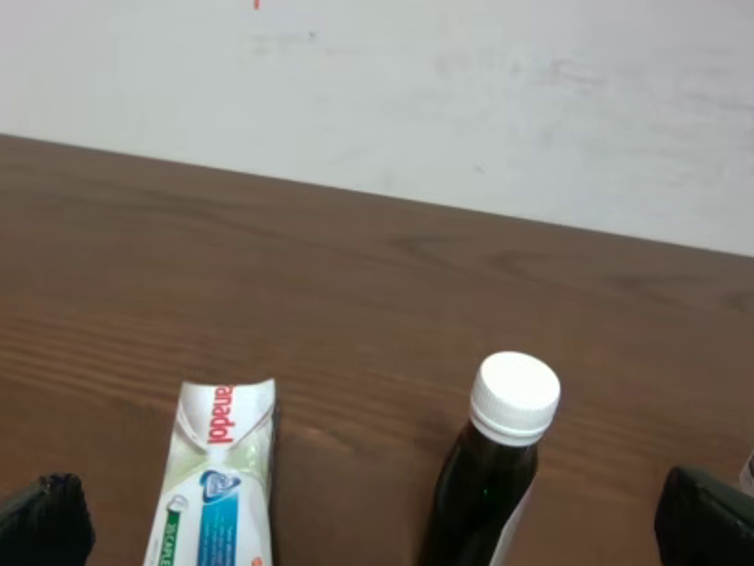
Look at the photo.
Operator: Coming at the white cap at (516, 385) from the side opposite the gripper: is that from the right or left in the image?
Robot: right
Operator: Is a small rightward camera yaw a good way to centre the white cap at (516, 385)?
Robot: yes
Operator: Scanning upward from the bottom edge of the image, which of the white cap at (516, 385) or the dark bottle at (488, 472) do you hit last?
Robot: the white cap
